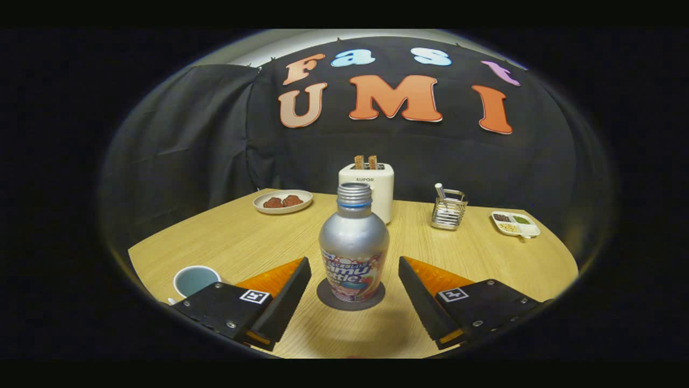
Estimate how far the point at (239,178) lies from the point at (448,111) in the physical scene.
About 1.00 meters.
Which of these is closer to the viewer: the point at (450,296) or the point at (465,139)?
The point at (450,296).
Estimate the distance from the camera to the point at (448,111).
About 0.51 meters.
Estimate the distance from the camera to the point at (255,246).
About 0.34 meters.
